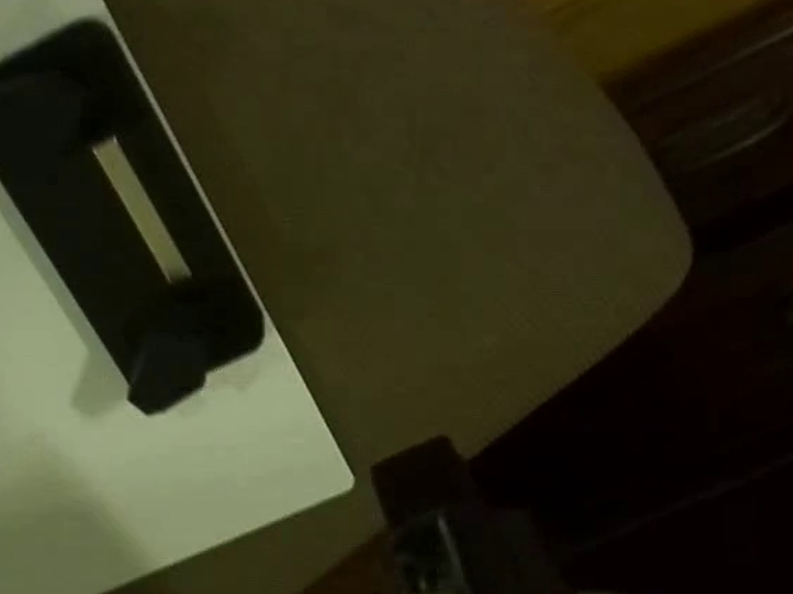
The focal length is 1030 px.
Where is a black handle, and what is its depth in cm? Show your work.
Location: (58, 101)
Edge pixels: (19, 51), (199, 385)
Size in the image = sqrt((199 - 19)^2 + (385 - 51)^2) = 379 px
Real size: about 12.9 cm
Depth = focal length * real size / size in the image = 1030 * 12.9 / 379 = 35.1 cm
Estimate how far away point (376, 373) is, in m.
0.44
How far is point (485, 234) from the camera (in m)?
0.41
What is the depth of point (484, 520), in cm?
16.1
